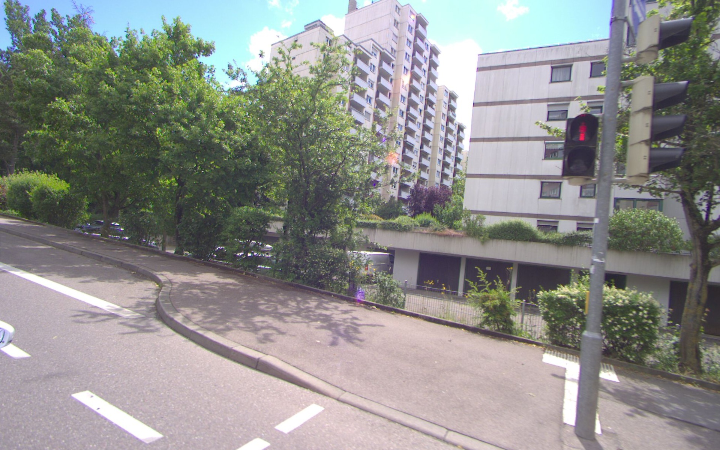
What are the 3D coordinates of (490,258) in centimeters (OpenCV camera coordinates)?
(687, 120, 1972)

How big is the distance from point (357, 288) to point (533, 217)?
22372mm

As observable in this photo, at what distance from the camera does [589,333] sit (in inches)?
226

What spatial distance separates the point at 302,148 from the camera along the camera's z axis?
921 centimetres

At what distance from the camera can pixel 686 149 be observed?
2949 millimetres

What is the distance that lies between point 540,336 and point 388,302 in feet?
22.5

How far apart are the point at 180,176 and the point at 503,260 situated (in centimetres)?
1585

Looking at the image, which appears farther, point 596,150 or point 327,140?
point 327,140

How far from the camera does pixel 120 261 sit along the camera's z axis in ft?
29.8

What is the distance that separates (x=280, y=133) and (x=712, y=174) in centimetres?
716

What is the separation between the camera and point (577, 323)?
5.77 meters

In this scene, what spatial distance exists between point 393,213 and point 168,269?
46.8m

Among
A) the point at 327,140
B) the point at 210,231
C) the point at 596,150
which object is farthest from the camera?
the point at 210,231

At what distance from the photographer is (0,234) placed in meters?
11.9

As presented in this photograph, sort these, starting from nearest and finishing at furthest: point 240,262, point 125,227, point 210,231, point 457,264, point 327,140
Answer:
point 327,140
point 240,262
point 210,231
point 125,227
point 457,264

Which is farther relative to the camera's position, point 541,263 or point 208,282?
point 541,263

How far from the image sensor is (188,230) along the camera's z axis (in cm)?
1114

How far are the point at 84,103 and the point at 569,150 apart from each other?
1369cm

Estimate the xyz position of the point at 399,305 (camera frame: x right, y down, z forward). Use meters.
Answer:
(0.84, 1.47, 8.09)

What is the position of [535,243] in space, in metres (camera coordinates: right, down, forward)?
(8.82, 0.42, 18.79)

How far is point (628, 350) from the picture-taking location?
571 cm

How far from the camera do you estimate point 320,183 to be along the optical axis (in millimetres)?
9280
